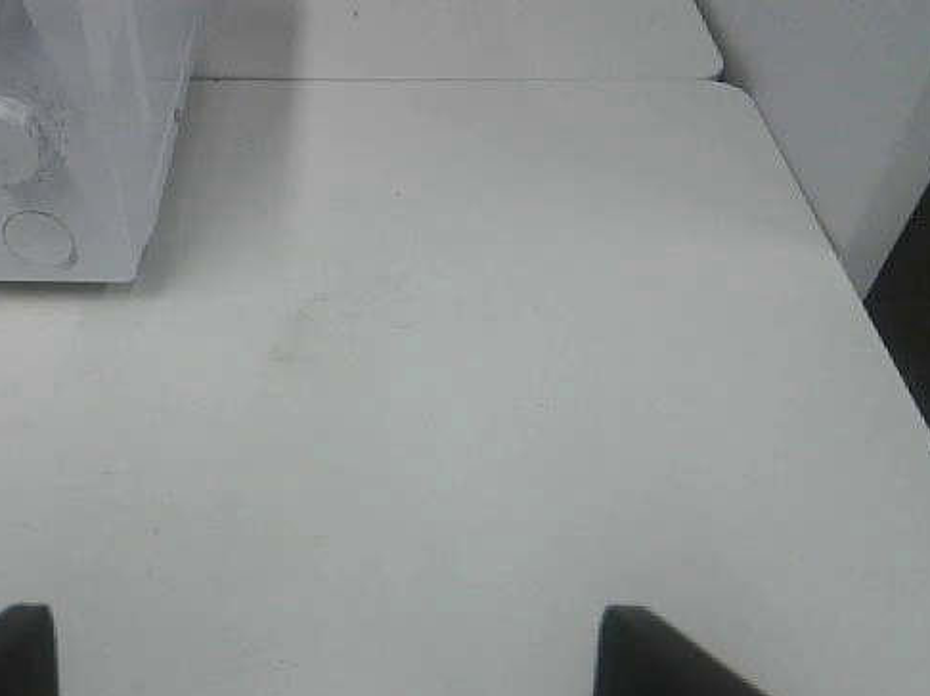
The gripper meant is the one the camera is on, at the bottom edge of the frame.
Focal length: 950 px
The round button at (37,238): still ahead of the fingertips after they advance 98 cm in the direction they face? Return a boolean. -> False
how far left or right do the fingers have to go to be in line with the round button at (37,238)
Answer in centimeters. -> Left 14.3 cm.
